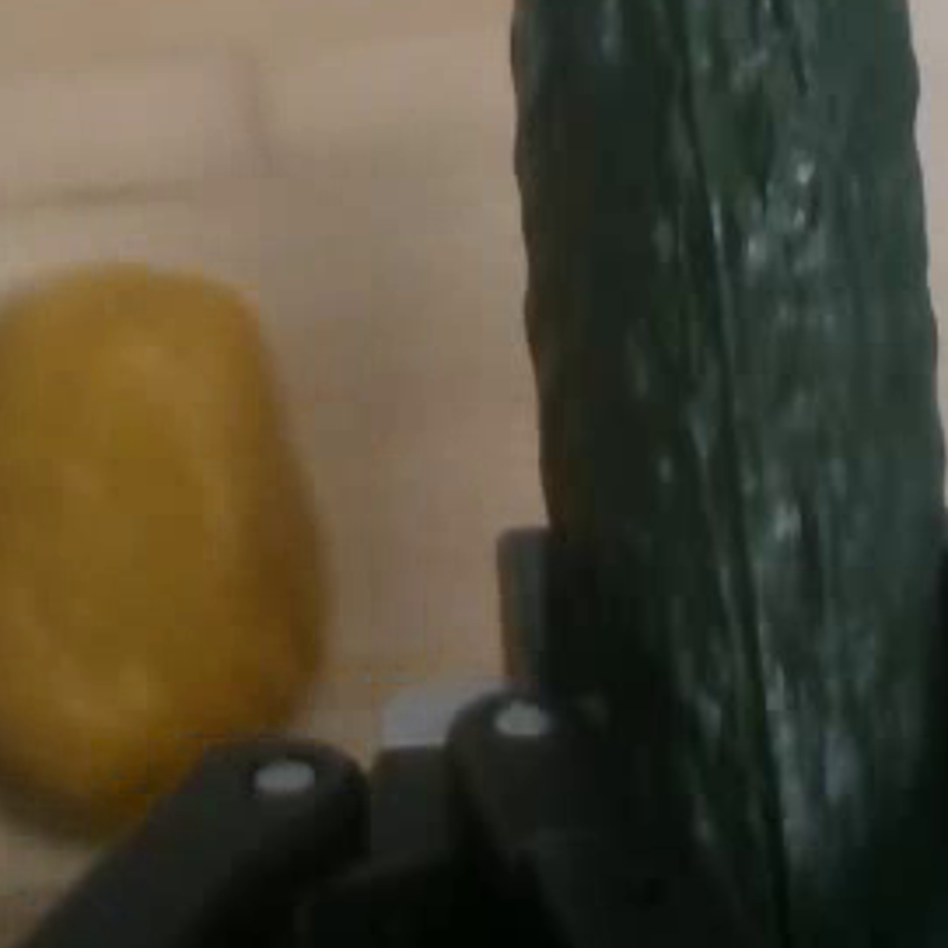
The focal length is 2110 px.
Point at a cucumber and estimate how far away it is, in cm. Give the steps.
Location: (732, 334)
Edges: (530, 270), (924, 233)
Apparent size = √((924 - 530)² + (270 - 233)²) = 396 px
True size ≈ 3.2 cm
Depth = focal length · true size / apparent size = 2110 · 3.2 / 396 = 17.1 cm
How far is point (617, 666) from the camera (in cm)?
16.1
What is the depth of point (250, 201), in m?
0.38
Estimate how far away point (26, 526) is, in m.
0.32
